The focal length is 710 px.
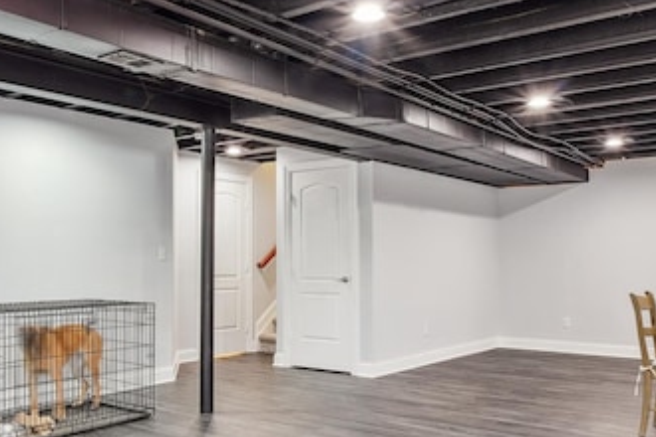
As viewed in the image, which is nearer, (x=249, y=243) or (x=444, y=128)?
(x=444, y=128)

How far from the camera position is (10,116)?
17.4ft

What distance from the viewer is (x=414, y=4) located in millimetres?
3581

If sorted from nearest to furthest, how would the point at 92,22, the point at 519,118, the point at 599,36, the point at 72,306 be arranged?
the point at 92,22, the point at 599,36, the point at 72,306, the point at 519,118

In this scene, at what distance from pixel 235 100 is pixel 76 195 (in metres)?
1.52

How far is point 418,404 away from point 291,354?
7.25 ft

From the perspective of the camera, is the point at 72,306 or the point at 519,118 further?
the point at 519,118

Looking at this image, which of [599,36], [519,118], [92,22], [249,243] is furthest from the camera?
[249,243]

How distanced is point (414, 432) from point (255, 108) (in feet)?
8.50

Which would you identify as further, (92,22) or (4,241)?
(4,241)

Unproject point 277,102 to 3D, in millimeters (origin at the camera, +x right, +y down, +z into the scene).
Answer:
(-327, -721, 4587)

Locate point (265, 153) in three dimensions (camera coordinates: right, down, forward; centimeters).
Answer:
(-73, -72, 823)

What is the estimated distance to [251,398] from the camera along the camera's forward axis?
5844 mm

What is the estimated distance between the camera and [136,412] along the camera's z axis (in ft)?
16.8

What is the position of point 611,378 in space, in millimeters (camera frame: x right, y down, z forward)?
(2819, 1610, 7126)

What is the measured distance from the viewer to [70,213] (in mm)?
5673

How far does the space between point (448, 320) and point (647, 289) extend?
2365 millimetres

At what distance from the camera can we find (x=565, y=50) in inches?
172

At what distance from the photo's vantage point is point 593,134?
23.9ft

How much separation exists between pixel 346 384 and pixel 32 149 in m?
3.44

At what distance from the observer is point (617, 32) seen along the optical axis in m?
4.15

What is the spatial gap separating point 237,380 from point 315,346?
3.63 feet

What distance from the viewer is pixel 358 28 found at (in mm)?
3985
